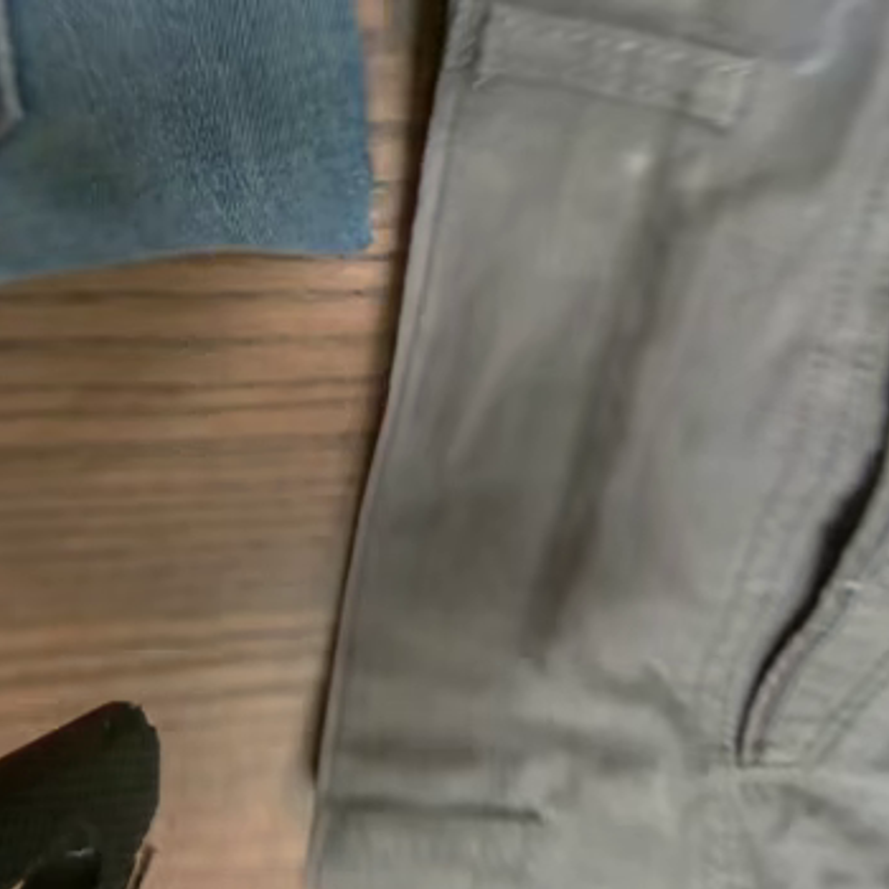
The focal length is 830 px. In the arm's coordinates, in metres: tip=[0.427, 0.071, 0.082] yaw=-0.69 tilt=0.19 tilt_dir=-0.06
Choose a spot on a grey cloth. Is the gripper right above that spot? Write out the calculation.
Grey cloth: at (869, 445)
Spot straight below the gripper: (480, 473)
Error right in the picture: about 0.092 m
Error up in the picture: about 0.002 m
Picture right, in the arm's axes = (cos(yaw), sin(yaw)) = (cos(-0.69), sin(-0.69)) = (0.771, -0.637)
Picture up, in the arm's axes = (-sin(yaw), cos(yaw)) = (0.637, 0.771)
Move = error right * picture right + error up * picture up = 0.092 * (0.771, -0.637) + 0.002 * (0.637, 0.771) = (0.072, -0.057) m
New position = tip + move = (0.427, 0.071) + (0.072, -0.057) = (0.499, 0.014) m
Length of the move = sqrt(0.072^2 + (-0.057)^2) = 0.092 m
Lined up (within 0.02 m)? 0.092 >= 0.02, so no
